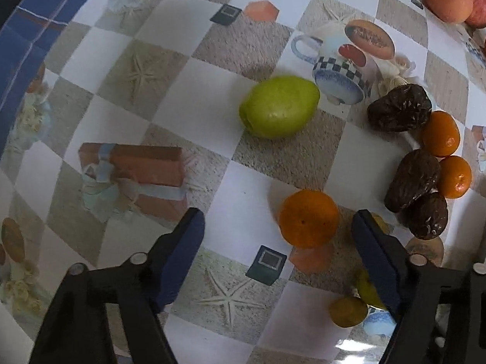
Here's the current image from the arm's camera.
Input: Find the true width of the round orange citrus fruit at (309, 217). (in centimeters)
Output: Just about 3.6 centimeters.
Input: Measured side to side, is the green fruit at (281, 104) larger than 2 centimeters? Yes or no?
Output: Yes.
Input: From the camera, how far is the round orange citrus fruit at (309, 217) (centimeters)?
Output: It's about 12.7 centimeters away.
